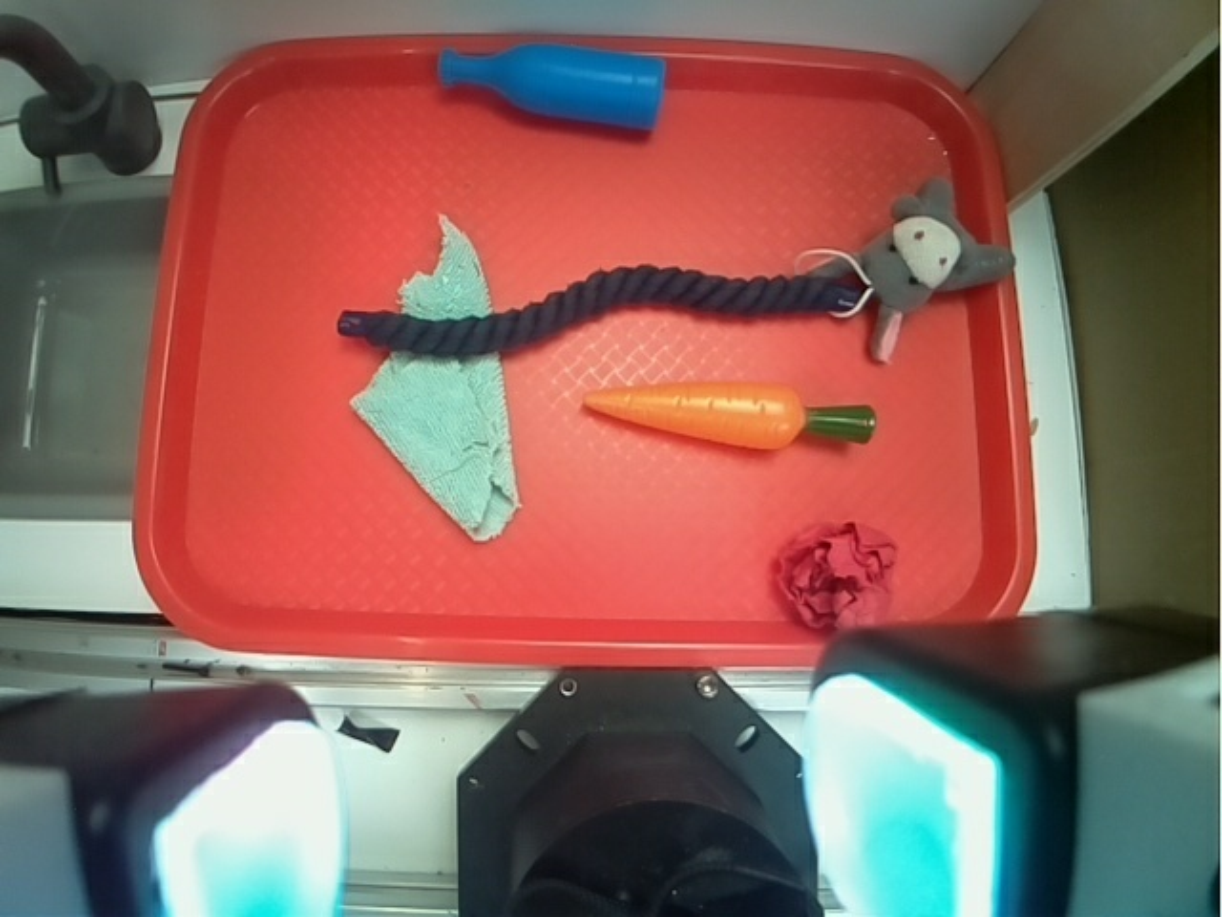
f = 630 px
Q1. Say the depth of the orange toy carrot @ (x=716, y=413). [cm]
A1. Depth: 27.6 centimetres.

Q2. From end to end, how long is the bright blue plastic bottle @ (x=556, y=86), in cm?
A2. Around 10.9 centimetres, longest side.

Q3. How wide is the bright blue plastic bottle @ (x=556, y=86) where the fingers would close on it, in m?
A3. It's about 0.032 metres across.

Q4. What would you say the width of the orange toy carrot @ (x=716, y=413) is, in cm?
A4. It's about 2.8 centimetres across.

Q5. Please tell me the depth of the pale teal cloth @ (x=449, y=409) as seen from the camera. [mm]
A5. Its depth is about 287 millimetres.

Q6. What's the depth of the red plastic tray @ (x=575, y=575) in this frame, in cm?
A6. I'd estimate 28.6 centimetres.

